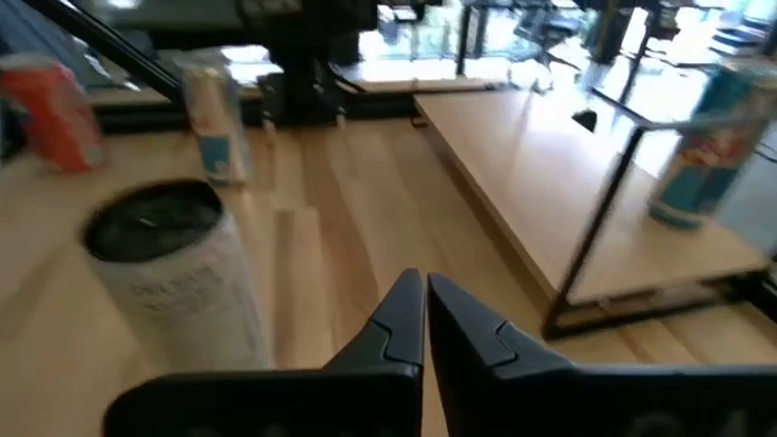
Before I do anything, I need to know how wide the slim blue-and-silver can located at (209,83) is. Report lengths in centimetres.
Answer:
5.0 cm
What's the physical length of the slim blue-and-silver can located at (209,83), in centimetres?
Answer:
13.9 cm
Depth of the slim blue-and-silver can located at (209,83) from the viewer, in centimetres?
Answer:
38.4 cm
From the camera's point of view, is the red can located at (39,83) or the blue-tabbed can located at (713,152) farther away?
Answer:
the red can
